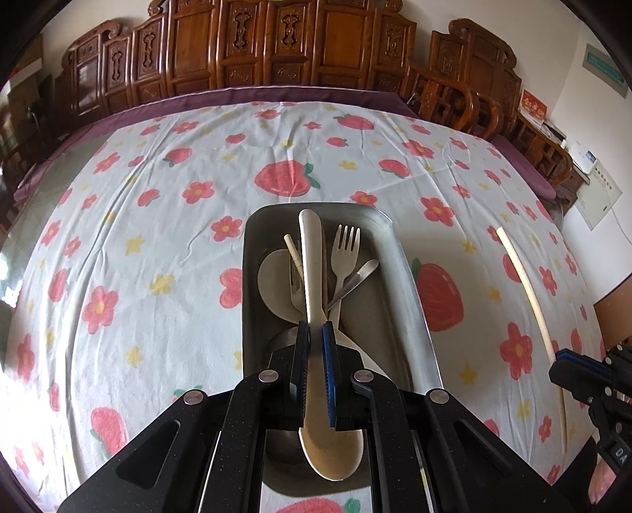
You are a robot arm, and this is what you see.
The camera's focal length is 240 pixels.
Looking at this photo, would you say point (158, 399) is nearer to the camera than point (200, 285)? Answer yes or no.
Yes.
Which one is closer to the lens, point (281, 445) or point (255, 133), in this image?
Point (281, 445).
If I drew a straight line from point (462, 208) to point (362, 217), how long would it be? Spell it out.
Twenty-one centimetres.
Now find how far point (158, 399) is from point (255, 133). Spell it out.
Forty centimetres.
How far is it from point (281, 445) over to point (279, 313)? Spell it out.
Ten centimetres.
Need depth of point (362, 217) from the camera. Spell it out.
Twenty-one centimetres.
How far off is point (279, 313) from whoever took this picture? Spell it out.
Eighteen centimetres.
Tell me how far into the scene point (462, 208) sits, measured from the camera. Spell it out.
Thirty-one centimetres.
